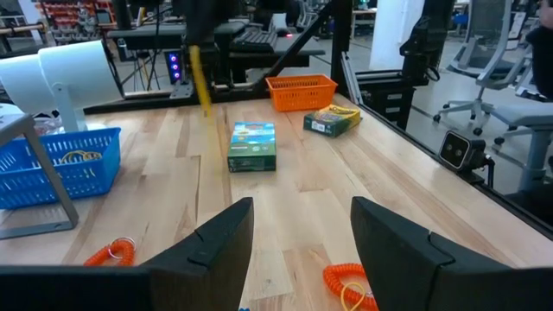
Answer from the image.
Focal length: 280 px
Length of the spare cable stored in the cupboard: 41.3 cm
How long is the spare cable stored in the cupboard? The spare cable is 41.3 cm long.
Is pixel (467, 49) more distant from the camera than 2000 mm? Yes
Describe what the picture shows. A gripper's two dark fingers reach over a light work table holding a blue basket, an orange basket, two small boxes and coiled orange cords, with office chairs and equipment behind it.
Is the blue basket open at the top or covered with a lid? Open at the top
Estimate, in the real 3D scene, the distance from the card box at (251, 146) to the red-orange tray at (301, 91). Reply in plain English. The estimated distance from the red-orange tray at (301, 91) to the card box at (251, 146) is 258 mm.
Is pixel (219, 104) less than 1100 mm from the camera? Yes
Which of the card box at (251, 146) or the red-orange tray at (301, 91) is the shorter distance from the camera? Reply in plain English. Comparing the card box at (251, 146) and the red-orange tray at (301, 91), the smaller distance from the camera belongs to the card box.
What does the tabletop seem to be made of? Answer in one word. Wood
